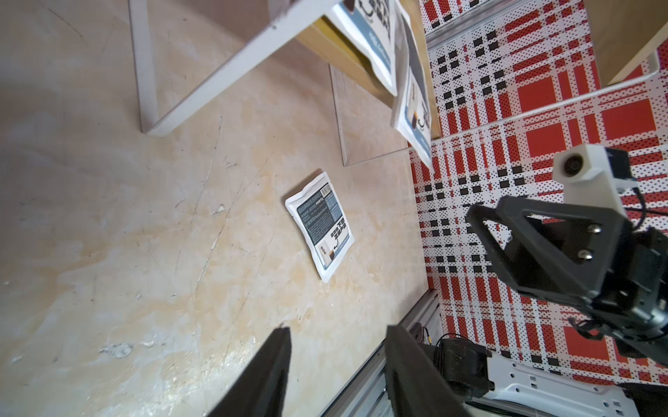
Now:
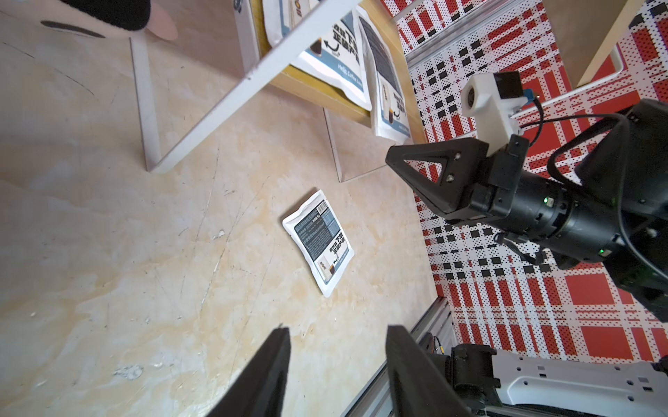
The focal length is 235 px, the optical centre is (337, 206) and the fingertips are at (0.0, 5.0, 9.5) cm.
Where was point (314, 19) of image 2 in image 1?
out of view
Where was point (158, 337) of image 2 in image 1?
[149, 314]
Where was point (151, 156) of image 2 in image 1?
[148, 116]
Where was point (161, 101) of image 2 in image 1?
[160, 55]
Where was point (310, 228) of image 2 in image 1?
[313, 211]
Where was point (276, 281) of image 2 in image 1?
[275, 263]
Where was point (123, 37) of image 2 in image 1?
out of view
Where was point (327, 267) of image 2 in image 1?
[327, 252]
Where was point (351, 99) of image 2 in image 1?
[377, 76]
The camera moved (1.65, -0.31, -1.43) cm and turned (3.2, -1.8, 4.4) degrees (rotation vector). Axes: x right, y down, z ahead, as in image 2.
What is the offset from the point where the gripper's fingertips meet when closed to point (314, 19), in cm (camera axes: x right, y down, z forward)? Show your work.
Same point in image 1: out of view, so can't triangulate
Depth by eye ≈ 9.5 cm
Right of the camera ≈ -0.9 cm
Down from the camera ≈ -7.1 cm
Offset = (right, down, depth) - fingertips = (-0.9, -7.1, 9.5) - (0.0, 5.0, 9.5) = (-0.9, -12.1, 0.0) cm
Is that point where the fingertips would close? no
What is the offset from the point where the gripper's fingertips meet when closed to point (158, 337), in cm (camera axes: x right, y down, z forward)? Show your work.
Same point in image 1: (149, 314)
Lens distortion: small
Without the rotation = (149, 314) rotated by (-3.2, 1.8, -4.4) degrees = (165, 342)
Parallax in x = 165 - 158 = 7 px, too small to triangulate
Depth by eye ≈ 18.5 cm
Right of the camera ≈ -14.2 cm
Down from the camera ≈ 9.7 cm
Offset = (right, down, depth) - fingertips = (-14.2, 9.7, 18.5) - (0.0, 5.0, 9.5) = (-14.2, 4.7, 9.0) cm
Is that point where the fingertips would close? no
